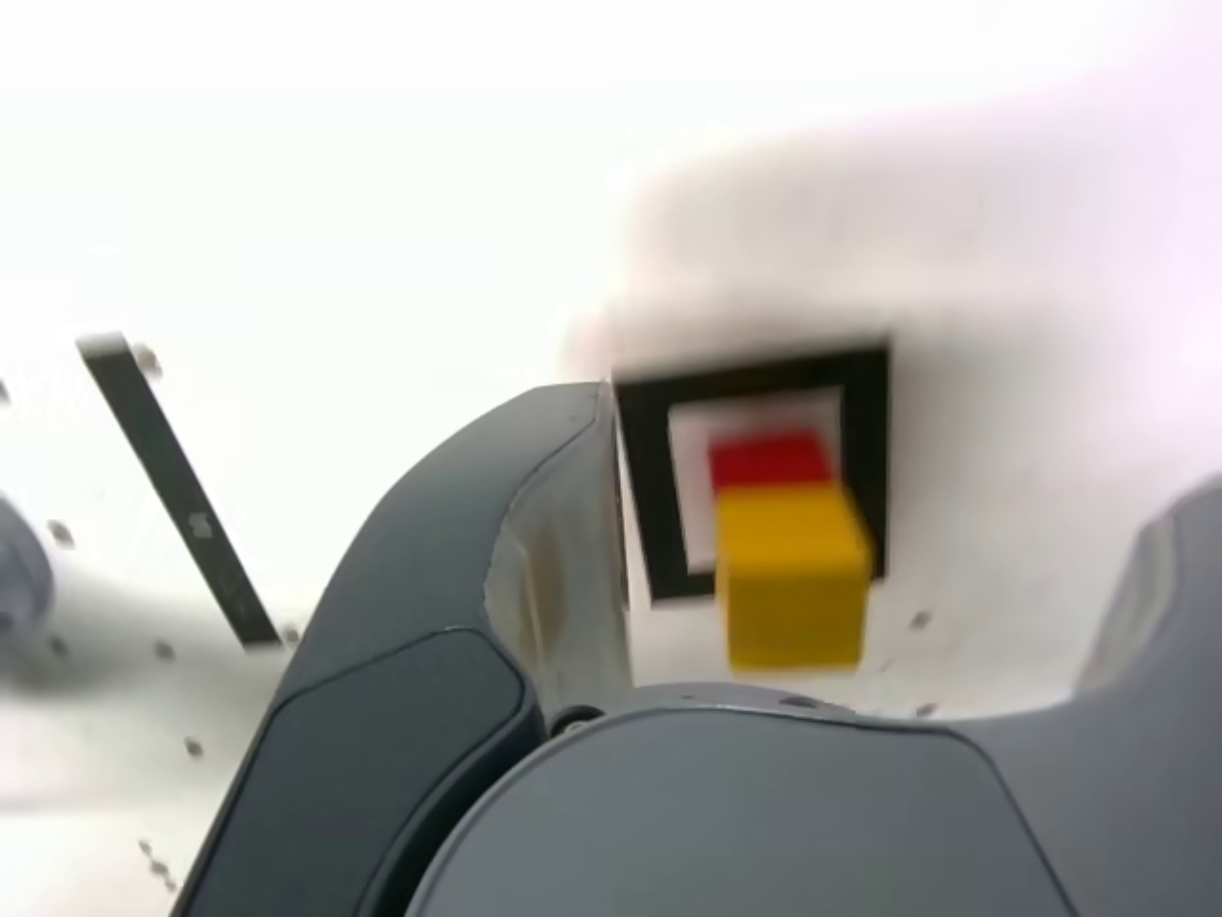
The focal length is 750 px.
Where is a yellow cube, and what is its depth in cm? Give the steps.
Location: (795, 558)
Edges: (794, 486), (794, 667)
Span in the image = 667 − 486 = 181 px
Physical span ≈ 5.7 cm
Depth = focal length × physical span ÷ span in the image = 750 × 5.7 ÷ 181 = 23.6 cm
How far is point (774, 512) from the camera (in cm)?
23.8
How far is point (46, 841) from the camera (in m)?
0.42
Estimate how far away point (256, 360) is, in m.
0.27
